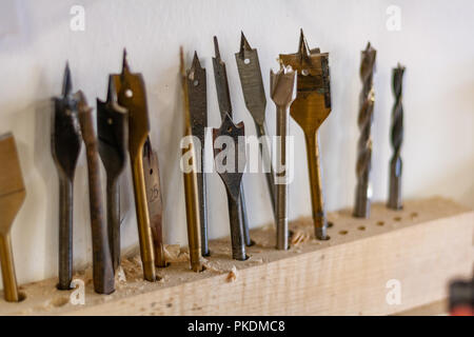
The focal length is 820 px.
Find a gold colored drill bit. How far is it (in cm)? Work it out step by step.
Location: (312, 116)
Edge pixels: (301, 30), (320, 238)
Size in the image = sqrt((320 - 301)^2 + (238 - 30)^2) = 209 px
Real size ≈ 12.5 cm
Depth = focal length * real size / size in the image = 820 * 12.5 / 209 = 49.0 cm
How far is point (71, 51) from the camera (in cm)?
45.6
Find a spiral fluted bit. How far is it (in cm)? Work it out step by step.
Location: (364, 133)
Edge pixels: (360, 217), (369, 42)
Size in the image = sqrt((369 - 360)^2 + (217 - 42)^2) = 175 px
Real size ≈ 11.4 cm
Depth = focal length * real size / size in the image = 820 * 11.4 / 175 = 53.4 cm
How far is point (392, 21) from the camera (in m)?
0.54
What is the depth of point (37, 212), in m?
0.47
